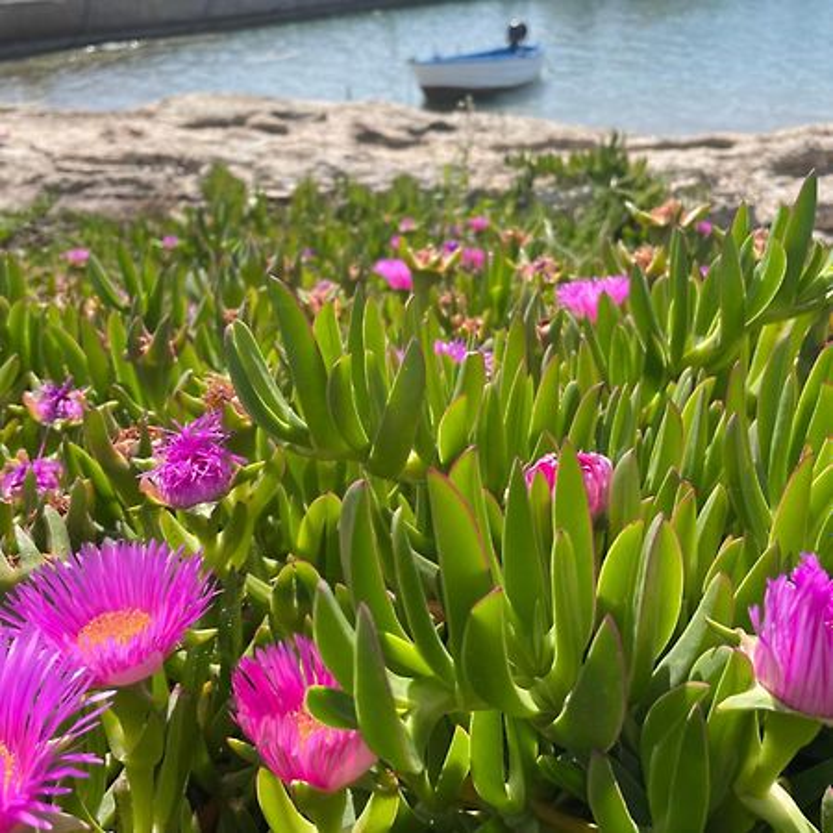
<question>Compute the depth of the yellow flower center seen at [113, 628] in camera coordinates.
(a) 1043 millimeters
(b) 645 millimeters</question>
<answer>b</answer>
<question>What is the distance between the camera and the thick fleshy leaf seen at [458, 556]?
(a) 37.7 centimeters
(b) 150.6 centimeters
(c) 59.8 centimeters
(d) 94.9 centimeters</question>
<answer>c</answer>
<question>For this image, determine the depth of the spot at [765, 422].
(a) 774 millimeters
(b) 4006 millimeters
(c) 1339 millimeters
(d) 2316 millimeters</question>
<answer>a</answer>
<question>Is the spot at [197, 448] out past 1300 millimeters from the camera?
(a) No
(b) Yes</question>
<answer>a</answer>
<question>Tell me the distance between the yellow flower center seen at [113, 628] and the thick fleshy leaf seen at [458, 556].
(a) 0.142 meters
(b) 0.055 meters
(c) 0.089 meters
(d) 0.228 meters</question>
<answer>a</answer>
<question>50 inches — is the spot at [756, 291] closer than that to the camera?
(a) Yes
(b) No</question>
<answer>a</answer>
